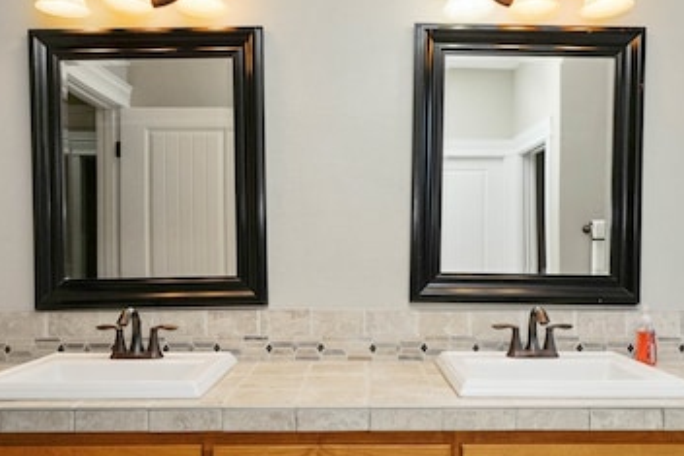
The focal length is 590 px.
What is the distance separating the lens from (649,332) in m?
1.86

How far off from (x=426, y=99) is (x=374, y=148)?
0.78 feet

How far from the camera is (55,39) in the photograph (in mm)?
2036

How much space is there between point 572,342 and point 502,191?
567 millimetres

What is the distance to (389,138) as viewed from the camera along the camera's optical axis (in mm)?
2017

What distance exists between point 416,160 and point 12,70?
4.58 ft

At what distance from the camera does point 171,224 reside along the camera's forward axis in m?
2.02

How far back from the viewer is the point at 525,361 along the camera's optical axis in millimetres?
1822

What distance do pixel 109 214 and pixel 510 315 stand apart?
140cm

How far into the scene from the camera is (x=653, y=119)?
78.5 inches

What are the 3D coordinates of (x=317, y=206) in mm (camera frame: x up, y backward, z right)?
(70, -2025, -79)

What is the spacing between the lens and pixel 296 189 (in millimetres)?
2028

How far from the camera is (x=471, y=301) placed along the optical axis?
6.49 feet

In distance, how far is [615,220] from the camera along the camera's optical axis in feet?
6.52

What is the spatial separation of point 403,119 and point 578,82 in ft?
1.99

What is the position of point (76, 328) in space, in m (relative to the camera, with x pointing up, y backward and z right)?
(-0.34, -2.02, -0.89)

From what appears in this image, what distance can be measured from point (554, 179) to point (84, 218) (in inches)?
62.7

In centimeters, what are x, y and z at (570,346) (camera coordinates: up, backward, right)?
(-40, -197, 78)
